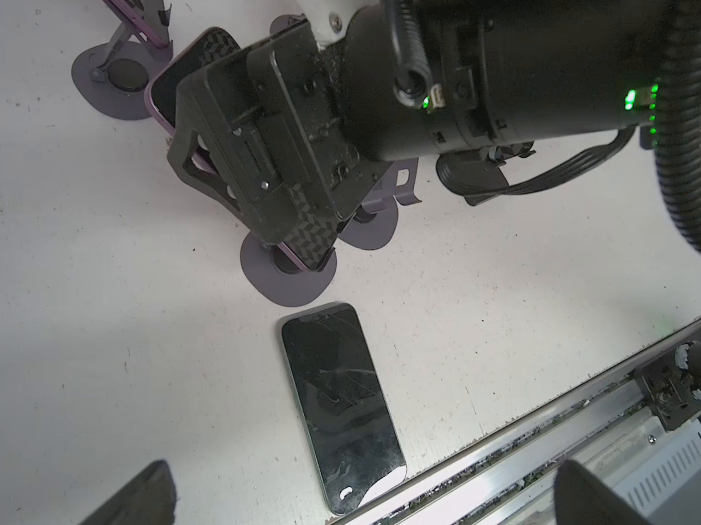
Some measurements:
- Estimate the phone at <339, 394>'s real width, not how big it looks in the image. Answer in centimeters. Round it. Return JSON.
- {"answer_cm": 7}
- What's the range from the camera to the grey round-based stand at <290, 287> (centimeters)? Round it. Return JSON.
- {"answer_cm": 34}
